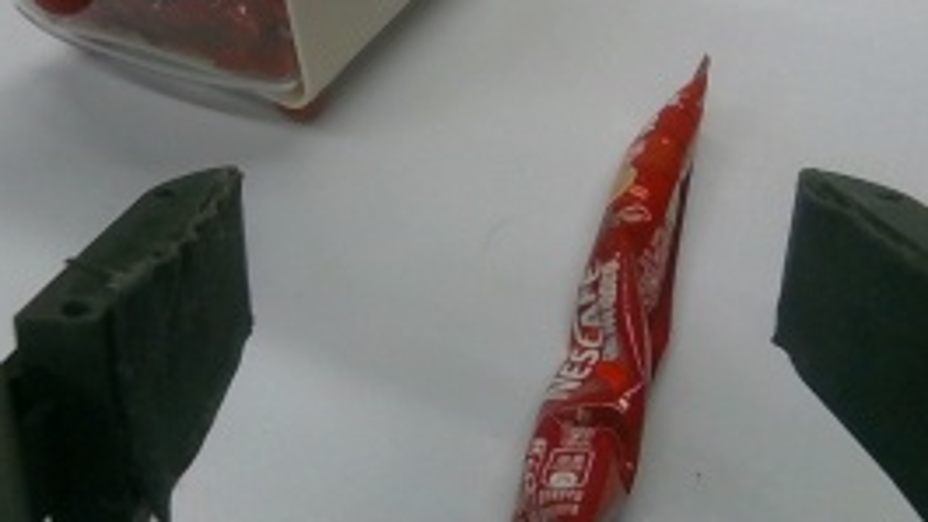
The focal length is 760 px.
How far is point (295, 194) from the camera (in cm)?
21.9
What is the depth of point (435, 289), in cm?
19.2
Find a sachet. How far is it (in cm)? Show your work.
Position in the image: (614, 324)
Edge pixels: (577, 310), (665, 333)
Apparent span = √((665 - 577)² + (333 - 310)²) = 91 px
Real span ≈ 2.0 cm
Distance from the camera = focal length × real span / apparent span = 760 × 2.0 / 91 = 16.7 cm
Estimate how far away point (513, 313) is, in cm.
18.6
